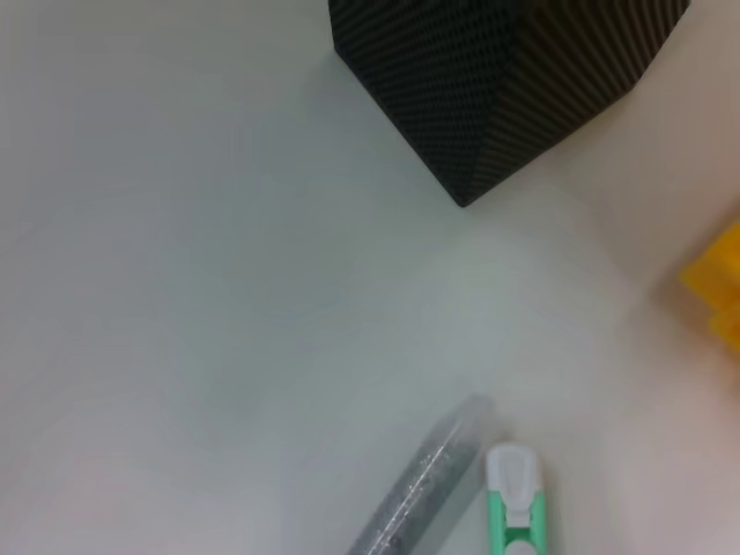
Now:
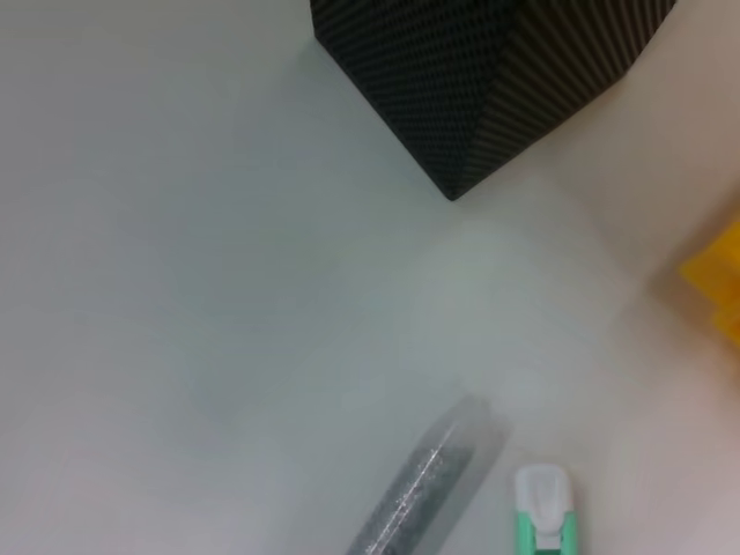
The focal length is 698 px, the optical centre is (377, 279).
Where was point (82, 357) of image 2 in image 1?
[108, 350]
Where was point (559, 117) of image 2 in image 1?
[566, 128]
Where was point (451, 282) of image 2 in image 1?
[460, 285]
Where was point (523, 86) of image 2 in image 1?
[528, 98]
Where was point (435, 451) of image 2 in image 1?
[441, 447]
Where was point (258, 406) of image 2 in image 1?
[273, 400]
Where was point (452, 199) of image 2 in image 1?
[463, 206]
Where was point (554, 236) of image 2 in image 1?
[560, 243]
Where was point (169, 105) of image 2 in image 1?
[195, 113]
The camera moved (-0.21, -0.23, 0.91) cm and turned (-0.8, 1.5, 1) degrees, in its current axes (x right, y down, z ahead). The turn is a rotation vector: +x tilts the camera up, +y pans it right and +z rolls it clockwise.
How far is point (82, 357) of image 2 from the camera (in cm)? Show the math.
Match in image 1: (108, 350)
Lens distortion: small
Without the rotation = (108, 350) rotated by (0.8, -1.5, -1) degrees = (88, 346)
Disparity in y = 346 - 357 = -11 px
Pixels from centre = 346 - 279 = 67 px
Depth = (focal length * move down - pixels from centre * move ahead) / disparity = (698 * (-0.23) - 67 * 0.91) / (-11) = (-160.54 - 60.97) / (-11) = -221.51 / (-11) = 20.1 cm
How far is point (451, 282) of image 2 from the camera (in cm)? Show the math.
Match in image 1: (460, 285)
Lens distortion: small
Without the rotation = (460, 285) rotated by (0.8, -1.5, -1) degrees = (442, 274)
Disparity in x = 442 - 451 = -9 px, too small to triangulate
Estimated depth: about 21.0 cm
